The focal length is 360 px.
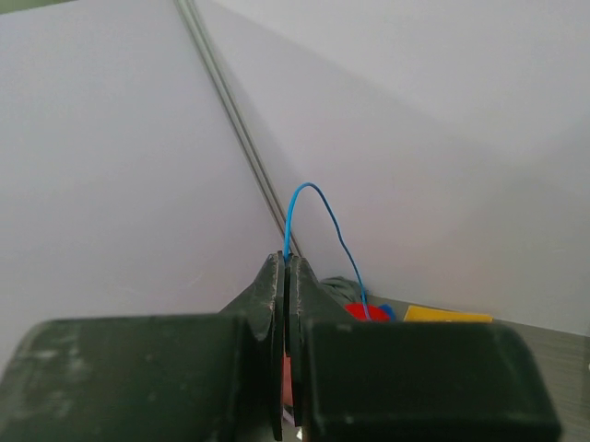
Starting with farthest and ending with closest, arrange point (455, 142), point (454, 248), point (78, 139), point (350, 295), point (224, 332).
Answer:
point (350, 295) > point (454, 248) > point (78, 139) > point (455, 142) > point (224, 332)

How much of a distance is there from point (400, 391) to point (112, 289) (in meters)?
0.84

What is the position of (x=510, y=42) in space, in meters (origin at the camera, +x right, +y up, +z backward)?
(0.316, 0.263, -0.528)

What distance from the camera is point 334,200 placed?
926 mm

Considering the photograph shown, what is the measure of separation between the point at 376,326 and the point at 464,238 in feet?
2.64

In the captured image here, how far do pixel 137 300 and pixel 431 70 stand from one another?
74.7cm

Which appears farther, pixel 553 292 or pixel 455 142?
pixel 553 292

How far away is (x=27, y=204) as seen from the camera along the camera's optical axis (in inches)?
25.39

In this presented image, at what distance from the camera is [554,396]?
64.5 cm

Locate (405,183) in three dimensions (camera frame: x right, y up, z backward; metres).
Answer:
(0.232, 0.079, -0.771)

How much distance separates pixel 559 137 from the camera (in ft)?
1.82

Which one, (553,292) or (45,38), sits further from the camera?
(553,292)

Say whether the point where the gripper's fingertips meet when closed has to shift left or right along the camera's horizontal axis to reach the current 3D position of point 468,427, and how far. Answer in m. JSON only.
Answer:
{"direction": "right", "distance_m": 0.016}

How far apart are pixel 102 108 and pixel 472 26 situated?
692 millimetres

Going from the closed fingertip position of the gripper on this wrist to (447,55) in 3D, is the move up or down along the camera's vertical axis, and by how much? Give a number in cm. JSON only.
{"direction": "up", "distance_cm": 28.9}

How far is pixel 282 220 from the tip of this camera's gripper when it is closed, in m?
0.93

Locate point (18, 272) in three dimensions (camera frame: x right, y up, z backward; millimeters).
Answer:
(-497, -92, -639)

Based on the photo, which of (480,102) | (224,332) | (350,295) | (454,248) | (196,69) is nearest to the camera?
(224,332)

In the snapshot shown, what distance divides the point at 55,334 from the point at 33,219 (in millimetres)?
770

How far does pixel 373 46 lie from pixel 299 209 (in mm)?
491

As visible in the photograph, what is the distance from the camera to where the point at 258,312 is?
85 mm

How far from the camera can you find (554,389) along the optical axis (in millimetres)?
655

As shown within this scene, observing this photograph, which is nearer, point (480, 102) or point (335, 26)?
point (480, 102)

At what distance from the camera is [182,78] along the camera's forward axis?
853 mm

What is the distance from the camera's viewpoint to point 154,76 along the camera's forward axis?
0.81 metres

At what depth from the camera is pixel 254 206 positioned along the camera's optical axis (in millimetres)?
1025

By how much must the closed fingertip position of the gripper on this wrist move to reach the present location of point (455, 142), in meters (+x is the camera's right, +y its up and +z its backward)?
(0.294, 0.161, -0.507)
